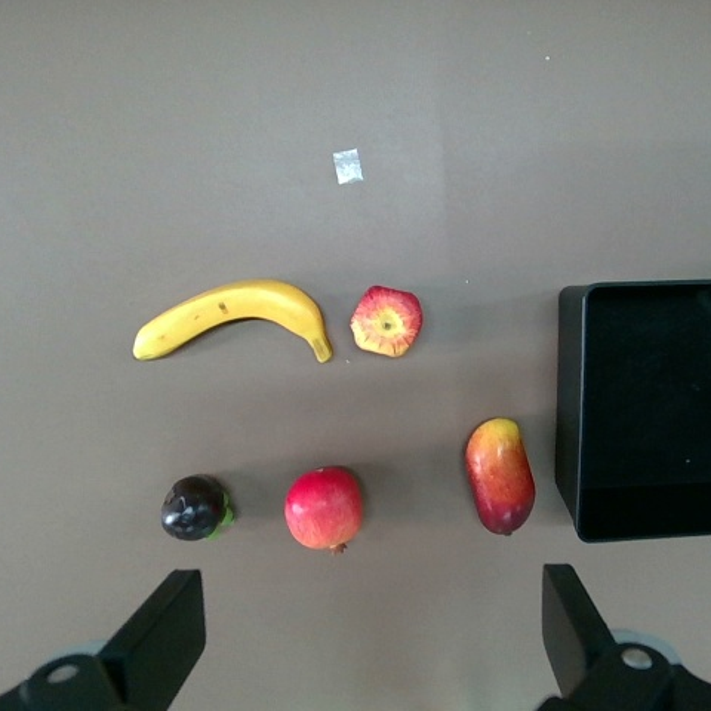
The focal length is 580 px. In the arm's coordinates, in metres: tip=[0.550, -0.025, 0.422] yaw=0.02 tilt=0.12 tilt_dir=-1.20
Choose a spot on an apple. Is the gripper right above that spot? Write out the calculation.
Apple: at (387, 320)
Going straight down, the gripper lands at: (385, 350)
Gap right in the picture ≈ 0.003 m
Gap up in the picture ≈ 0.027 m
Picture right, in the arm's axes = (cos(yaw), sin(yaw)) = (cos(0.02), sin(0.02)) = (1.000, 0.020)
Picture up, in the arm's axes = (-sin(yaw), cos(yaw)) = (-0.020, 1.000)
Move = gap right * picture right + gap up * picture up = 0.003 * (1.000, 0.020) + 0.027 * (-0.020, 1.000) = (0.002, 0.027) m
Goal = tip + move = (0.550, -0.025) + (0.002, 0.027) = (0.552, 0.002) m
Distance to move = sqrt(0.002^2 + 0.027^2) = 0.027 m
Lined up (within 0.02 m)? 0.027 >= 0.02, so no
